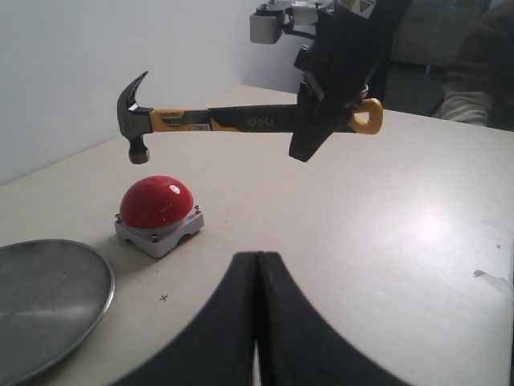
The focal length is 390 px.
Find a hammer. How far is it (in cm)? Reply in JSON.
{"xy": [138, 121], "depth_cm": 41.5}
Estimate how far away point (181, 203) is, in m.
0.493
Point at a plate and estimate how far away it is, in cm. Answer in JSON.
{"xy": [56, 281], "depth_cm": 44.1}
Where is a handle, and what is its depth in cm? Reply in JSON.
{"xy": [372, 106], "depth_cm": 37.1}
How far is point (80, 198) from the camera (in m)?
0.603
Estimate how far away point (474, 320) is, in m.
0.399
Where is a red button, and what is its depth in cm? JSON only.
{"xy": [157, 201], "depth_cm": 48.1}
